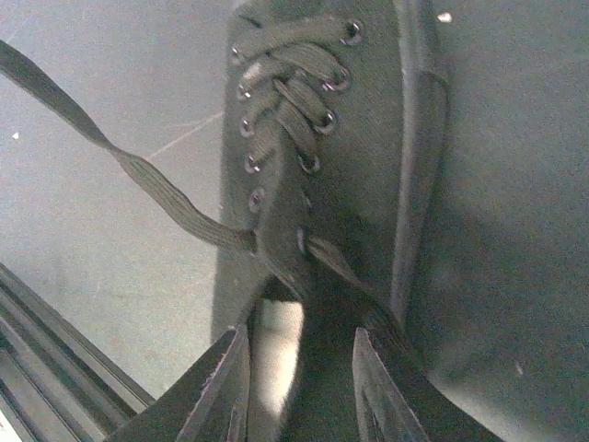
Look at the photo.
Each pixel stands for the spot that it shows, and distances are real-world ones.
Query: what is distance between the spot at pixel (238, 43) and the spot at pixel (104, 40)
Result: 196 millimetres.
Query: How far is the spot at pixel (125, 203) from me, looking through this camera?
Result: 238 millimetres.
Query: Which sits further from the lens, the spot at pixel (18, 366) or the spot at pixel (421, 127)?
Result: The spot at pixel (18, 366).
Query: Quick one: depth of the spot at pixel (104, 40)?
Result: 275 millimetres.
Query: Camera distance of the spot at pixel (238, 43)?
Result: 140 millimetres.
Query: Can you tell how far the spot at pixel (388, 239) is from the camera?
Result: 118 millimetres.
Query: Please estimate how far the spot at pixel (388, 239) lies from the spot at pixel (421, 127).
Result: 40 millimetres.
